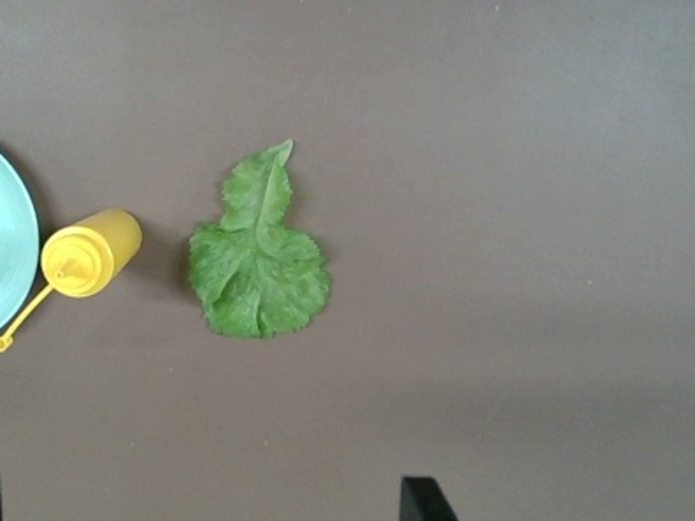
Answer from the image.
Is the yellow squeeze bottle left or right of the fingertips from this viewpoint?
left
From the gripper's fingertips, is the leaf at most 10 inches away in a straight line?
No.
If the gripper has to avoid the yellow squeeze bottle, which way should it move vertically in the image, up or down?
down
